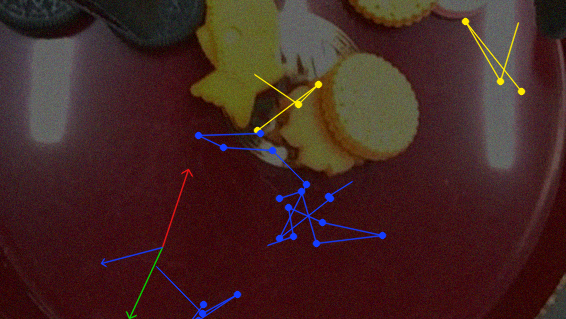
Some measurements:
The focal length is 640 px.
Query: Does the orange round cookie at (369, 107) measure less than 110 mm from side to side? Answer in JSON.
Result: {"value": true}
